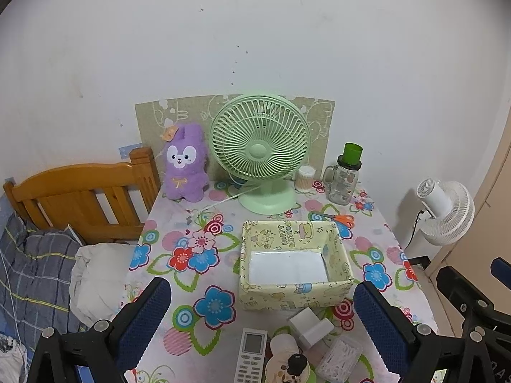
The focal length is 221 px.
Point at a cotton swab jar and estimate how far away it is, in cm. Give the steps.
Pixel: (304, 178)
Endpoints: (301, 191), (307, 165)
Size in pixels = √((307 - 301)² + (191 - 165)²) = 27 px
Physical size ≈ 8.6 cm
Depth = focal length × physical size / size in pixels = 221 × 8.6 / 27 = 70.4 cm
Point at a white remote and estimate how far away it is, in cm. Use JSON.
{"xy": [250, 360], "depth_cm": 31.4}
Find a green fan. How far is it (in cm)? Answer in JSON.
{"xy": [262, 152], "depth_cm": 43.7}
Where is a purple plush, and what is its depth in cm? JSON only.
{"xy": [186, 165], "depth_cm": 57.7}
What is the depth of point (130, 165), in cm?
61.1
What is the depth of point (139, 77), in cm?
46.3
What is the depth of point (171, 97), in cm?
52.5
